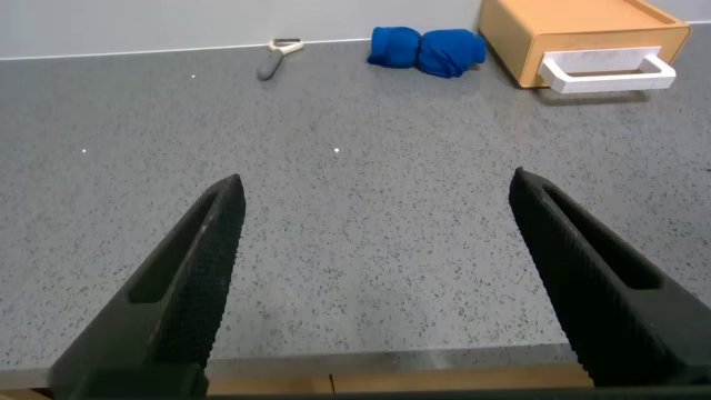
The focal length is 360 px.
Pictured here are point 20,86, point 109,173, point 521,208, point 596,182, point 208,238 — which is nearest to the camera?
point 208,238

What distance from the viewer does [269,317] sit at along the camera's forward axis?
0.278 metres

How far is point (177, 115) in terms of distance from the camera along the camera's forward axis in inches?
19.43

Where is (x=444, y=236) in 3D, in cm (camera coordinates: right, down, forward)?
(8.8, 3.4, 32.8)

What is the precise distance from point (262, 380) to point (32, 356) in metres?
0.171

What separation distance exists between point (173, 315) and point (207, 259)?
0.062 feet

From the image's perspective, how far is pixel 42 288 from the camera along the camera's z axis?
305 mm

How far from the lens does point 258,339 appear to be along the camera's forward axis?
0.266 meters

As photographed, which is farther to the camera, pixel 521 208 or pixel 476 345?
pixel 476 345

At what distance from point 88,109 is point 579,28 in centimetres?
69.2

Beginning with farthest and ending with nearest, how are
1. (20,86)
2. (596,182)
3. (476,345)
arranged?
(20,86), (596,182), (476,345)

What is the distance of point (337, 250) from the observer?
0.321 m

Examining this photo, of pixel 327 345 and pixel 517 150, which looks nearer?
pixel 327 345

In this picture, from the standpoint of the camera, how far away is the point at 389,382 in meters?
0.272

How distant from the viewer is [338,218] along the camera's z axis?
0.347m

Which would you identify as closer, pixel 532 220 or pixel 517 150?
pixel 532 220

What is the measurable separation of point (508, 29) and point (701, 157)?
0.933 feet

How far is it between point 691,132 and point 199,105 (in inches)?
24.65

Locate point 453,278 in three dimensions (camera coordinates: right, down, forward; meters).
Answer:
(0.087, 0.066, 0.296)

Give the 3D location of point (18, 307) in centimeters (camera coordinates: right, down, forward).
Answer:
(-27.2, 8.9, 29.2)

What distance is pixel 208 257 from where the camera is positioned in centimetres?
8.9

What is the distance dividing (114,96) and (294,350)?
0.498 meters

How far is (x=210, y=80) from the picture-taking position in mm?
560
